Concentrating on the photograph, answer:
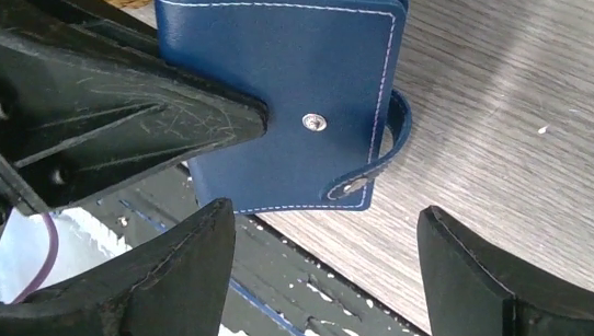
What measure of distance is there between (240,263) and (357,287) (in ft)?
0.298

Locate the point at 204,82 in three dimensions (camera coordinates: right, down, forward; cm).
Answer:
(-3.1, -2.9, 16.1)

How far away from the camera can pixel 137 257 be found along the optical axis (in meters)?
0.099

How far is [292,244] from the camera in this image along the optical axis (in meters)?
0.290

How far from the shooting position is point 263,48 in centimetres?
15.3

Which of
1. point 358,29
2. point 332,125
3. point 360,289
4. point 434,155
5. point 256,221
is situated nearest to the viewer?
point 358,29

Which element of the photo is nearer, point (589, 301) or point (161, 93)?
point (589, 301)

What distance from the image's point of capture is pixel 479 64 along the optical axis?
185 mm

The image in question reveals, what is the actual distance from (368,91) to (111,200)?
28.9cm

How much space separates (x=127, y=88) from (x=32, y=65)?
26 millimetres

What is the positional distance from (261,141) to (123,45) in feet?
0.188

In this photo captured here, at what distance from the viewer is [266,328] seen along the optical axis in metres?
0.329

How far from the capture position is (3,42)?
128mm

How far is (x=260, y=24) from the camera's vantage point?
147 mm

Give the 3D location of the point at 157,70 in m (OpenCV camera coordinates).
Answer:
(-0.044, -0.031, 0.153)

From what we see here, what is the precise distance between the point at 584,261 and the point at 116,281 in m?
0.182

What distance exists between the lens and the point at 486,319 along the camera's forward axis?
8.1cm

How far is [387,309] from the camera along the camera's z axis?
262 mm

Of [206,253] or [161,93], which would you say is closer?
[206,253]

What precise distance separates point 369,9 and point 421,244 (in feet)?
0.241

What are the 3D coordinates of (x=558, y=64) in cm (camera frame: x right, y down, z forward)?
(9.7, -3.9, 16.8)

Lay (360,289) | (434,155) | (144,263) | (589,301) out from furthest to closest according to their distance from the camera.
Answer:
(360,289) → (434,155) → (144,263) → (589,301)

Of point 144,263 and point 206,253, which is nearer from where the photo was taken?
point 144,263
